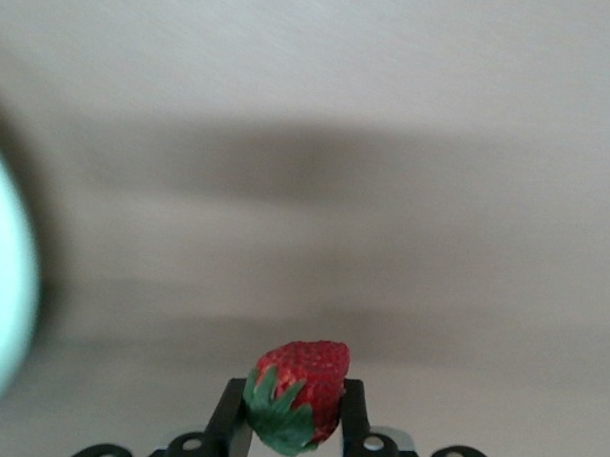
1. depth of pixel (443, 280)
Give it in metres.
0.216 metres
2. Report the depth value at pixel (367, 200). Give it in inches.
8.0 inches
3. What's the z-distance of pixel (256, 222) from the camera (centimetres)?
20.6 centimetres
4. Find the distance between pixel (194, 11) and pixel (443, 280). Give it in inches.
6.1 inches
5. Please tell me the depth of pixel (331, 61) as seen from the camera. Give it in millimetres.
187 millimetres
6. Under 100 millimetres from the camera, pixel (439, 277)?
No
